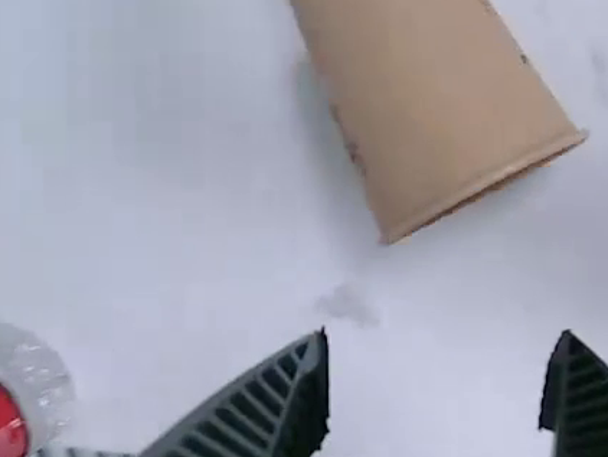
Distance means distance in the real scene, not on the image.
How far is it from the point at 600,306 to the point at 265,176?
0.473 feet

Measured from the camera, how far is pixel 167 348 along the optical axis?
0.339 meters

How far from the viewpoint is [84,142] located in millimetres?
327

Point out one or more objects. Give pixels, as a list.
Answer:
- tipped paper cup (424, 64)

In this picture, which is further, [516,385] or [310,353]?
[516,385]

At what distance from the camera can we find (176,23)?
11.13 inches

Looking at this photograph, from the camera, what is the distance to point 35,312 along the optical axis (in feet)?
1.246

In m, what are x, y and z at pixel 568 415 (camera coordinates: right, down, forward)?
(0.041, 0.029, 0.097)

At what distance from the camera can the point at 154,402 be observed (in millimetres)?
355

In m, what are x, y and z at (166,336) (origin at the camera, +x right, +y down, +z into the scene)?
(-0.069, 0.055, 0.338)

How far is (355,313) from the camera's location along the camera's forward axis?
28.1cm

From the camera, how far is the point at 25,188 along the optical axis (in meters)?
0.356

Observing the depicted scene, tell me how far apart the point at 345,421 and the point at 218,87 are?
0.160 metres

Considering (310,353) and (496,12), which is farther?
(496,12)

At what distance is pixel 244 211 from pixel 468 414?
0.131 meters

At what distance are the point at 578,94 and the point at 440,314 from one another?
0.331ft

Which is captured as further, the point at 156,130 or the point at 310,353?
the point at 156,130

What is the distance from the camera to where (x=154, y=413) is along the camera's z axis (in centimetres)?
35.7
